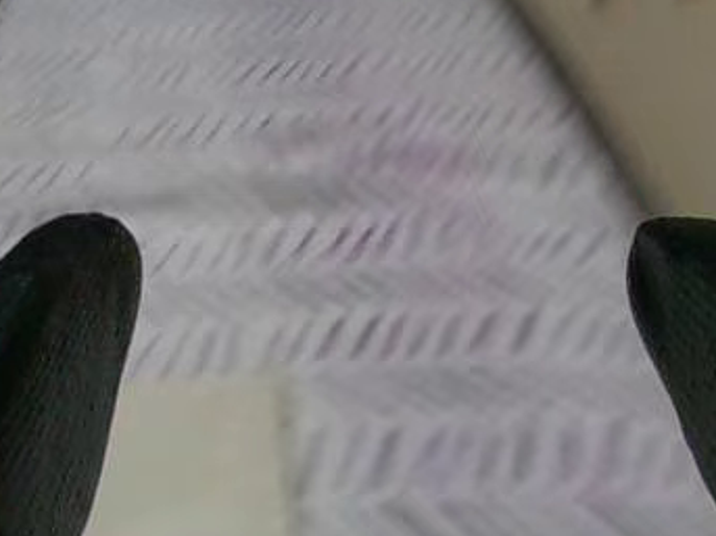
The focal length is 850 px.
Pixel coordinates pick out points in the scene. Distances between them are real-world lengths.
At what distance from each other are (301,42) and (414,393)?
1.076 ft

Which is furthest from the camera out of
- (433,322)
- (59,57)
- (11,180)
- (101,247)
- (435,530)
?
(59,57)

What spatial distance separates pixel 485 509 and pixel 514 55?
1.183 ft

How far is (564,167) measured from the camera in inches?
19.71

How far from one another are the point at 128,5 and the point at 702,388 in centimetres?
65.3

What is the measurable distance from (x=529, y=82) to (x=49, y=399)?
1.761 ft

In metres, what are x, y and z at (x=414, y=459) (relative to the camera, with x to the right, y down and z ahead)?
(0.023, 0.078, 0.357)

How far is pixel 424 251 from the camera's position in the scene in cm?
44.6

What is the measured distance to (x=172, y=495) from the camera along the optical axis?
1.135 ft

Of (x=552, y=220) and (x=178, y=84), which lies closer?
(x=552, y=220)

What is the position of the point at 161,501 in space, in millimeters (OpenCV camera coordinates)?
(-78, 92, 345)

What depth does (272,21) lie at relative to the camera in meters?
0.638

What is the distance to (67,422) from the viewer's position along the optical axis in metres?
0.078

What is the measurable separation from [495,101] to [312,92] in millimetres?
122

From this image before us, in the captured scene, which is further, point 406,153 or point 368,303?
point 406,153

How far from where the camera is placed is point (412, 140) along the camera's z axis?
520mm

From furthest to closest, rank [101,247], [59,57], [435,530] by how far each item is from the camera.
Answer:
1. [59,57]
2. [435,530]
3. [101,247]

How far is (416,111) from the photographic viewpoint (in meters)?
0.546

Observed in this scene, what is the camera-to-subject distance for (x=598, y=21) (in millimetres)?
477

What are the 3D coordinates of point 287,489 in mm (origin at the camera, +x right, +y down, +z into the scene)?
(-29, 88, 348)

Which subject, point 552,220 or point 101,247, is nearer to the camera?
point 101,247

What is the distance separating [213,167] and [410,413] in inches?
8.24

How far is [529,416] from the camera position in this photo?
37.2 cm
